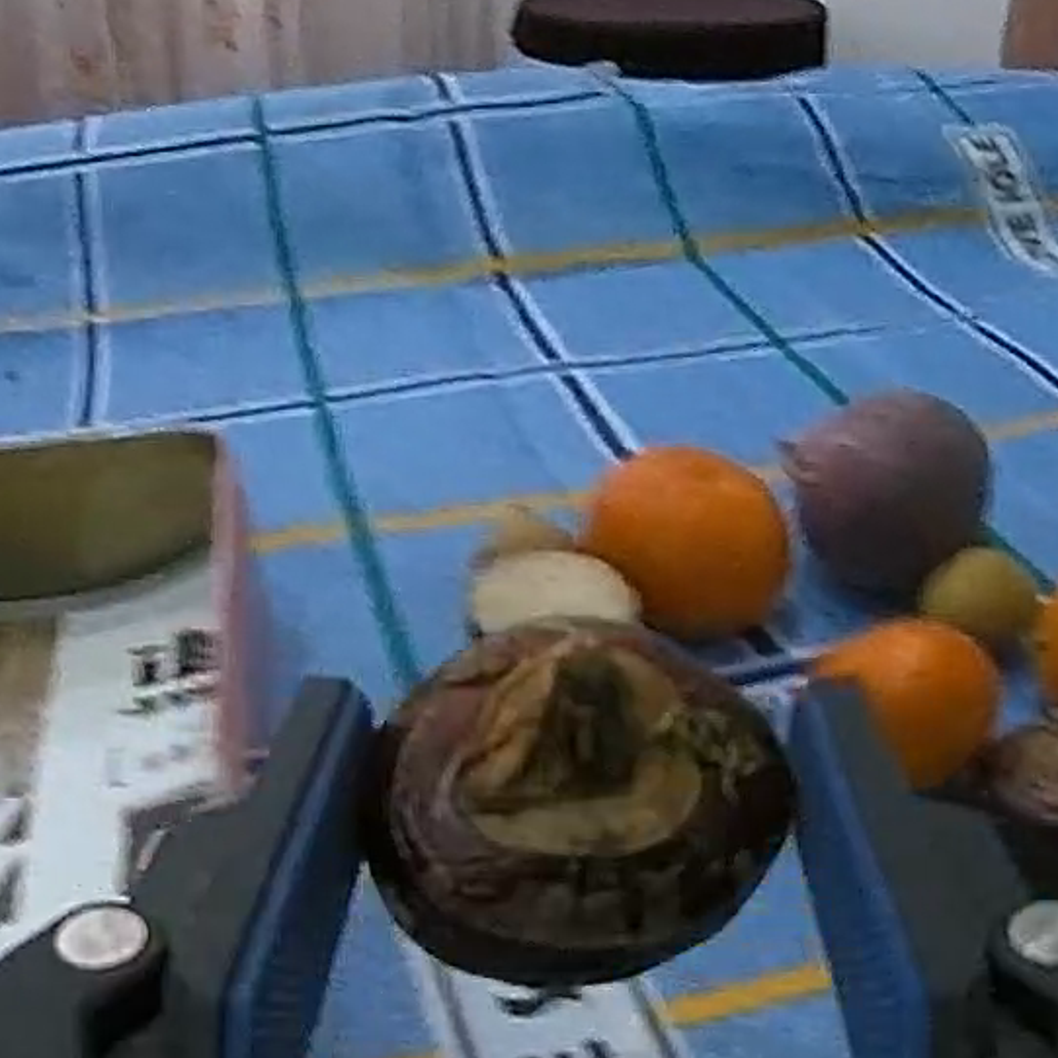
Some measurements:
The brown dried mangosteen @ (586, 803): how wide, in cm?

4 centimeters

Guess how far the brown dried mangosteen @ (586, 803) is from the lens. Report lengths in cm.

10 centimeters

